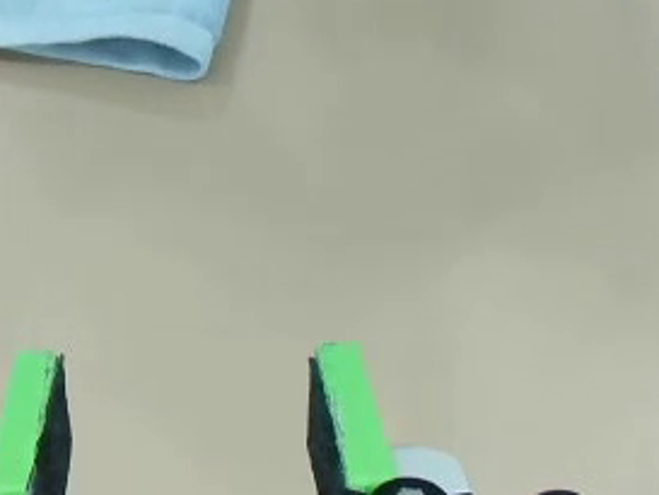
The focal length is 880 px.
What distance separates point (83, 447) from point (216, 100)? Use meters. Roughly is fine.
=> about 0.18 meters
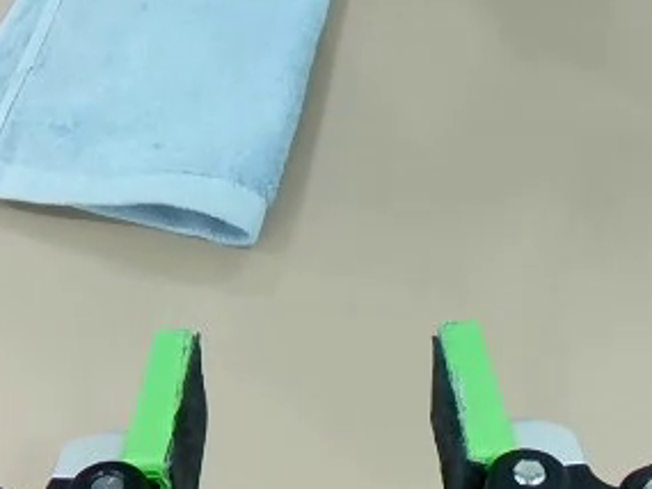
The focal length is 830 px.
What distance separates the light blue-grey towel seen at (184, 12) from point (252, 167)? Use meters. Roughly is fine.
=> about 0.11 meters
